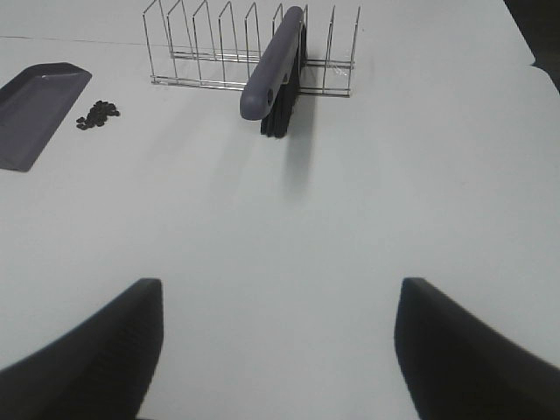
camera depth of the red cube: not in frame
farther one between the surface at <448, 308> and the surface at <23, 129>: the surface at <23, 129>
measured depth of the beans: 60.7 cm
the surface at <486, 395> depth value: 7.5 cm
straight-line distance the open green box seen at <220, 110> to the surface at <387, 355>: not visible
